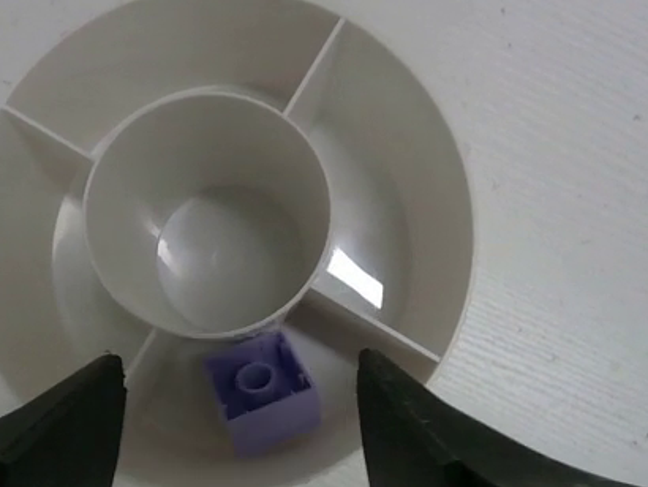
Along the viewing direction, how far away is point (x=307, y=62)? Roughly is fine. 22 cm.
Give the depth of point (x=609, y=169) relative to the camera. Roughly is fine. 29 cm.
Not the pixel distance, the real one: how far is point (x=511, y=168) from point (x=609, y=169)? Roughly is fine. 4 cm.
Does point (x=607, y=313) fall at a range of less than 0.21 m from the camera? No.
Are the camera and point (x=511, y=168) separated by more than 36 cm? No.
